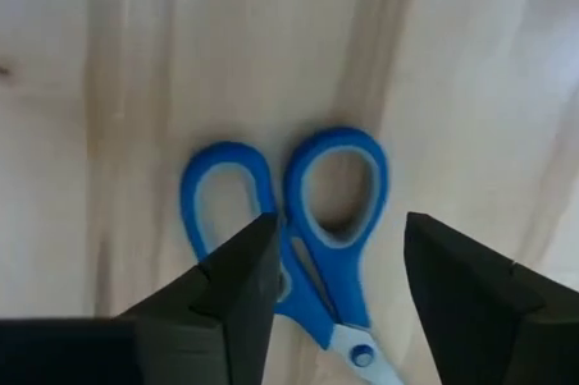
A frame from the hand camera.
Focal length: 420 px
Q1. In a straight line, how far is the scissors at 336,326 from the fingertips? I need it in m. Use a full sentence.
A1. The gap from the gripper tips to the scissors at 336,326 is around 0.075 m.

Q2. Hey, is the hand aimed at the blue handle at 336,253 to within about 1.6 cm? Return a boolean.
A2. False

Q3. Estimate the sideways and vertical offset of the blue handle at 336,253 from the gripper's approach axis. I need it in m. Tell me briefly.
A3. Move the gripper 0.001 m left and 0.031 m down.

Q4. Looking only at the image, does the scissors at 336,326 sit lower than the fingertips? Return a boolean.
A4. True.

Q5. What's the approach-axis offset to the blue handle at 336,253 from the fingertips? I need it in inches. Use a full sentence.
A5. The gripper's remaining advance to be level with the blue handle at 336,253 is 1.5 in.

